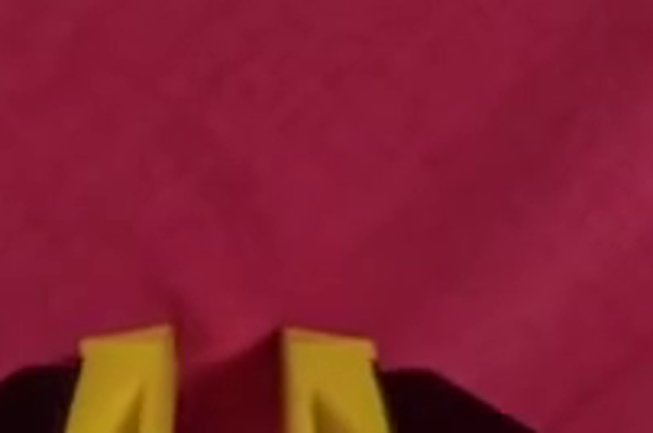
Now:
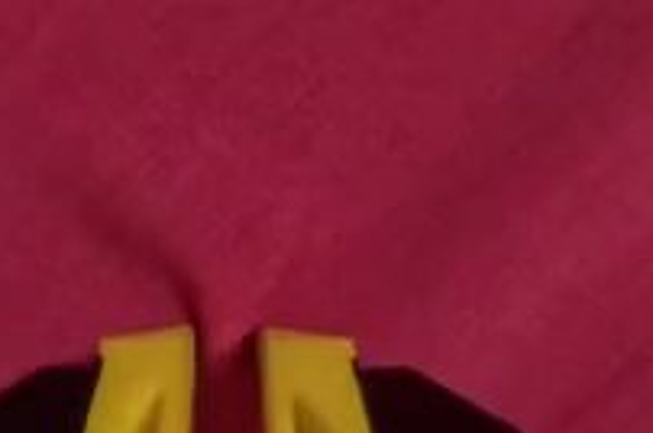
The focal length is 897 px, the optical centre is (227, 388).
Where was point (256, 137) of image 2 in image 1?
[269, 131]
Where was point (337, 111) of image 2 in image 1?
[350, 104]
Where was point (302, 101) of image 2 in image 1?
[315, 95]
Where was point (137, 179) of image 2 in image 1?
[148, 175]
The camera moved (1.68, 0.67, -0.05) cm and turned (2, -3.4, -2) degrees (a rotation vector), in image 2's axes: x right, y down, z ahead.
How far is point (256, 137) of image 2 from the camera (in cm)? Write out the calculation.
Match in image 1: (269, 131)
Lens distortion: small
Without the rotation = (269, 131) rotated by (-2, 3.4, 2) degrees = (330, 166)
Shift in x = 330 - 256 = 74 px
Pixels from centre = 330 - 227 = 103 px
Depth = (focal length * move right - pixels from centre * move ahead) / shift = (897 * 1.68 - 103 * (-0.05)) / 74 = (1506.96 - (-5.15)) / 74 = 1512.11 / 74 = 20.4 cm
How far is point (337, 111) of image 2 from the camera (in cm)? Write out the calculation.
Match in image 1: (350, 104)
Lens distortion: too large to triangulate
Depth ~ 20.0 cm
